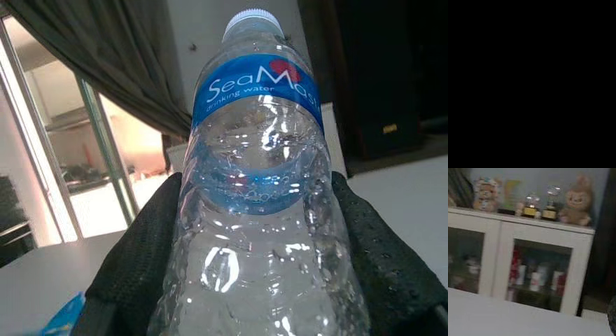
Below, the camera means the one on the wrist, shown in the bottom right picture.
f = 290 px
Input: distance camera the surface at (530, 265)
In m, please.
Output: 1.158m.
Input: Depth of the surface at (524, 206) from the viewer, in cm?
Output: 129.0cm.
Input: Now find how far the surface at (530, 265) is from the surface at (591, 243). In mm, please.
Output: 255mm.
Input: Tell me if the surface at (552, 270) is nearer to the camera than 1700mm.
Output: Yes.
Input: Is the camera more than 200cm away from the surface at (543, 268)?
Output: No.
